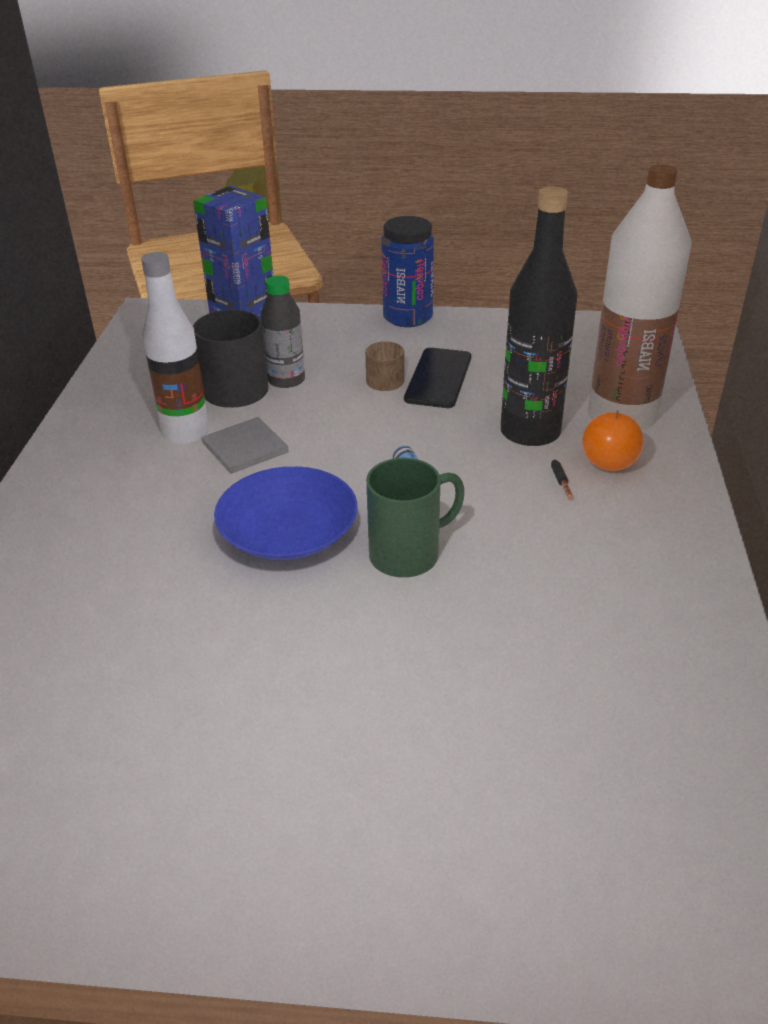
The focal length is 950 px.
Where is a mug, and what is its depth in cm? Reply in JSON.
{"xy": [231, 360], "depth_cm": 119.7}
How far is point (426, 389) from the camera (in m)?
1.252
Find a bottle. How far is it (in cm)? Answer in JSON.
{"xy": [641, 303], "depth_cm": 107.3}
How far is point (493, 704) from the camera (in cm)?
84.9
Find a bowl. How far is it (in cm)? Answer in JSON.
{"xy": [286, 512], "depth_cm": 106.1}
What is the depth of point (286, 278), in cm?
121.1
